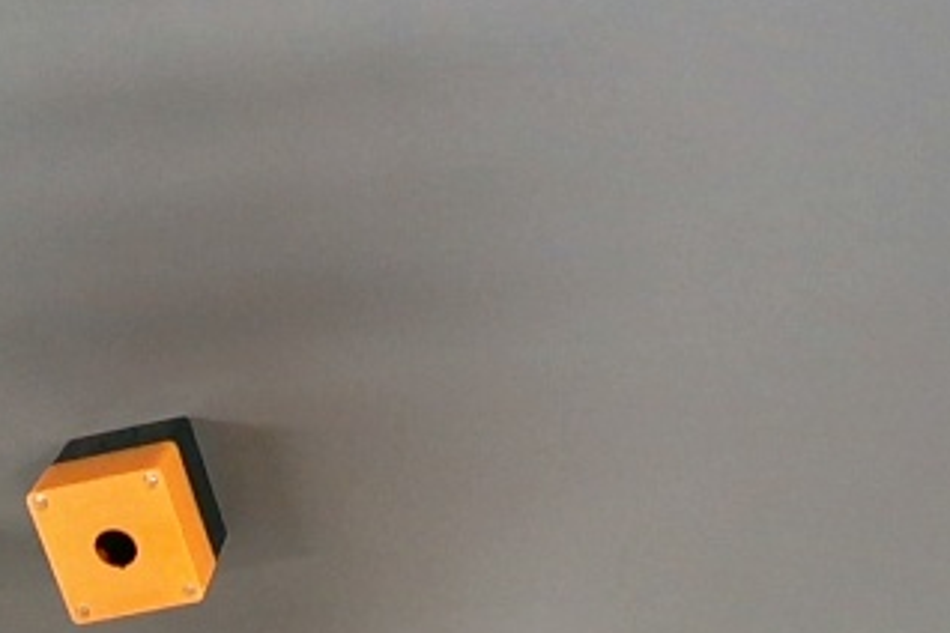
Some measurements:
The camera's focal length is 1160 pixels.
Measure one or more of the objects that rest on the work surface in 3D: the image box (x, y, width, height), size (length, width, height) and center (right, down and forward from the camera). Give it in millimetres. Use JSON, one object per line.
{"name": "yellow push button switch", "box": [27, 418, 197, 206], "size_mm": [84, 80, 63], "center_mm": [-177, 101, 610]}

